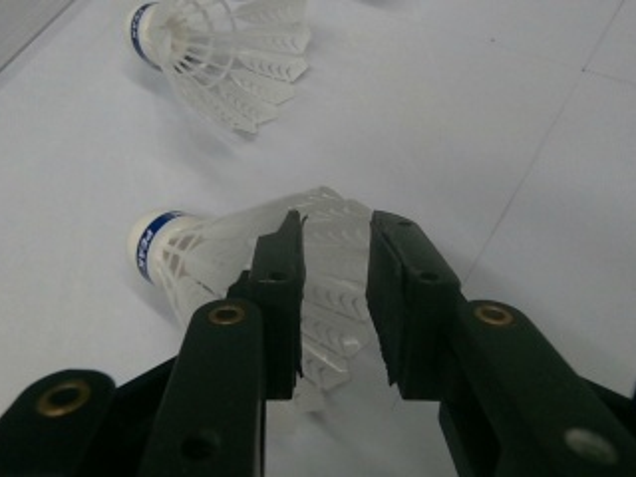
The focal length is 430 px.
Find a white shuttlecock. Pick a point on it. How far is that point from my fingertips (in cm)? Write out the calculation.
Where the fingertips would meet: at (335, 263), depth ≈ 11.2 cm
White shuttlecock: at (223, 46), depth ≈ 19.5 cm
Ahead = object depth - fingertip depth = 19.5 - 11.2 = 8.3 cm
Right of the fingertips ≈ -4.4 cm
Down from the fingertips ≈ -9.3 cm
Straight-line distance = sqrt(ahead^2 + right^2 + down^2) = sqrt(8.3^2 + (-4.4)^2 + (-9.3)^2) = 13.2 cm
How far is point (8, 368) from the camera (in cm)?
15.3
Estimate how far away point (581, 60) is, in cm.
15.6
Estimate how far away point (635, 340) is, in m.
0.117
